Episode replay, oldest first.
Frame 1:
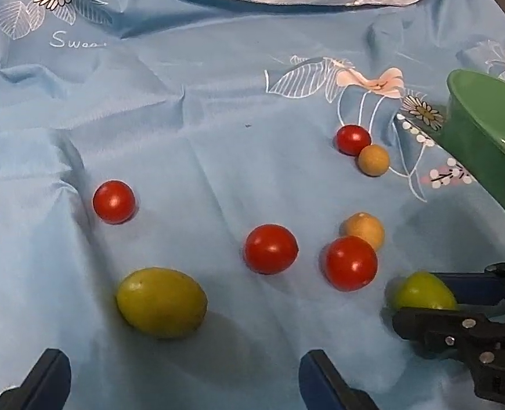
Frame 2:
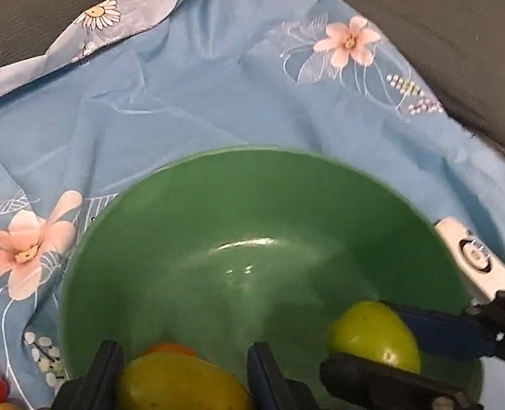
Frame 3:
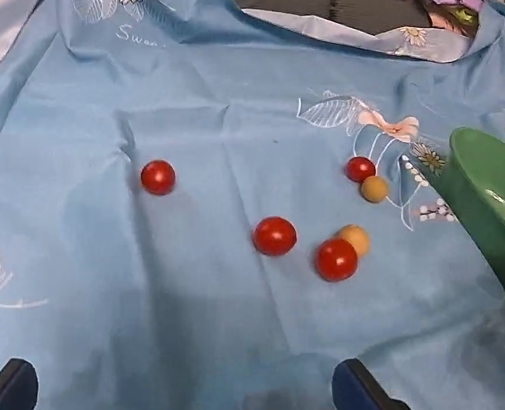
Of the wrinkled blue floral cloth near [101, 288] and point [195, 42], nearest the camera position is the wrinkled blue floral cloth near [101, 288].
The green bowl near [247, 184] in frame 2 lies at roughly twenty-four centimetres from the camera.
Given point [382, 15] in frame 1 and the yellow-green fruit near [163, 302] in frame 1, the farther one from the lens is point [382, 15] in frame 1.
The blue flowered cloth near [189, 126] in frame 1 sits twenty-nine centimetres from the camera.
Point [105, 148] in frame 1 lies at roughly twenty-six centimetres from the camera.
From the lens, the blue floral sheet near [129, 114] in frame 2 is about thirty-nine centimetres away.
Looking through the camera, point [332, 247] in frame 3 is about twenty-five centimetres away.
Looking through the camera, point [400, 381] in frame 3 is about seventeen centimetres away.
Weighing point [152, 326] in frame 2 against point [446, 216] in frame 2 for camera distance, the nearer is point [152, 326] in frame 2.
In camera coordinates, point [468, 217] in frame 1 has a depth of twenty-three centimetres.
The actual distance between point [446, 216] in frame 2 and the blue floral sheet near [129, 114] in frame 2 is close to thirty-seven centimetres.
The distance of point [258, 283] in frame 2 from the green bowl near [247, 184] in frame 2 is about seven centimetres.
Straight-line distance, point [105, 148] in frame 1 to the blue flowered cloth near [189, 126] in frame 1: seven centimetres.
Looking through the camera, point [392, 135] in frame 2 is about forty-three centimetres away.
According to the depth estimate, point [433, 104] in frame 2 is forty-six centimetres from the camera.
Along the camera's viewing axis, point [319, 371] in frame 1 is ten centimetres out.
